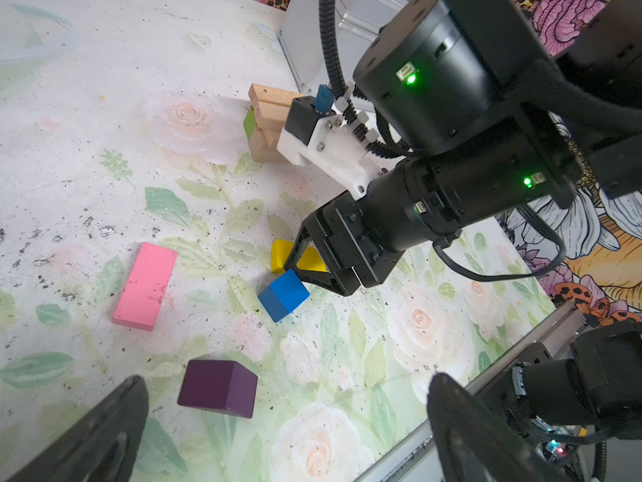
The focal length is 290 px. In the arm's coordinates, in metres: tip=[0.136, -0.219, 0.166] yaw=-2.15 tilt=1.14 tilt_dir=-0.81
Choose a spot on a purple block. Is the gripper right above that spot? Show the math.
Purple block: pixel (218, 389)
Going straight down, the gripper lands at: (190, 426)
Error right in the image ≈ 0.010 m
Error up in the image ≈ 0.020 m
Image right, in the arm's axes = (cos(yaw), sin(yaw)) = (cos(-2.15), sin(-2.15)) = (-0.547, -0.837)
Image up, in the arm's axes = (-sin(yaw), cos(yaw)) = (0.837, -0.547)
Move = error right × image right + error up × image up = 0.010 × (-0.547, -0.837) + 0.020 × (0.837, -0.547) = (0.011, -0.019) m
New position = tip + move = (0.136, -0.219) + (0.011, -0.019) = (0.147, -0.238) m
Length of the move = √(0.011² + (-0.019)²) = 0.022 m
Lined up (within 0.02 m)? 0.022 ≥ 0.02, so no
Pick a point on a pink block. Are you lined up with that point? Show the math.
Pink block: pixel (140, 302)
Going straight down, the gripper lands at: (190, 426)
Error right in the image ≈ -0.053 m
Error up in the image ≈ 0.072 m
Image right, in the arm's axes = (cos(yaw), sin(yaw)) = (cos(-2.15), sin(-2.15)) = (-0.547, -0.837)
Image up, in the arm's axes = (-sin(yaw), cos(yaw)) = (0.837, -0.547)
Move = error right × image right + error up × image up = -0.053 × (-0.547, -0.837) + 0.072 × (0.837, -0.547) = (0.089, 0.005) m
New position = tip + move = (0.136, -0.219) + (0.089, 0.005) = (0.225, -0.214) m
Length of the move = √(0.089² + 0.005²) = 0.089 m
Lined up (within 0.02 m)? 0.089 ≥ 0.02, so no
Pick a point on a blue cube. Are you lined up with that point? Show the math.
Blue cube: pixel (284, 295)
Going straight down, the gripper lands at: (190, 426)
Error right in the image ≈ 0.058 m
Error up in the image ≈ 0.090 m
Image right, in the arm's axes = (cos(yaw), sin(yaw)) = (cos(-2.15), sin(-2.15)) = (-0.547, -0.837)
Image up, in the arm's axes = (-sin(yaw), cos(yaw)) = (0.837, -0.547)
Move = error right × image right + error up × image up = 0.058 × (-0.547, -0.837) + 0.090 × (0.837, -0.547) = (0.044, -0.098) m
New position = tip + move = (0.136, -0.219) + (0.044, -0.098) = (0.180, -0.317) m
Length of the move = √(0.044² + (-0.098)²) = 0.107 m
Lined up (within 0.02 m)? 0.107 ≥ 0.02, so no
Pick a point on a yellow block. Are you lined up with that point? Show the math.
Yellow block: pixel (278, 257)
Going straight down, the gripper lands at: (190, 426)
Error right in the image ≈ 0.059 m
Error up in the image ≈ 0.135 m
Image right, in the arm's axes = (cos(yaw), sin(yaw)) = (cos(-2.15), sin(-2.15)) = (-0.547, -0.837)
Image up, in the arm's axes = (-sin(yaw), cos(yaw)) = (0.837, -0.547)
Move = error right × image right + error up × image up = 0.059 × (-0.547, -0.837) + 0.135 × (0.837, -0.547) = (0.081, -0.123) m
New position = tip + move = (0.136, -0.219) + (0.081, -0.123) = (0.217, -0.342) m
Length of the move = √(0.081² + (-0.123)²) = 0.147 m
Lined up (within 0.02 m)? 0.147 ≥ 0.02, so no
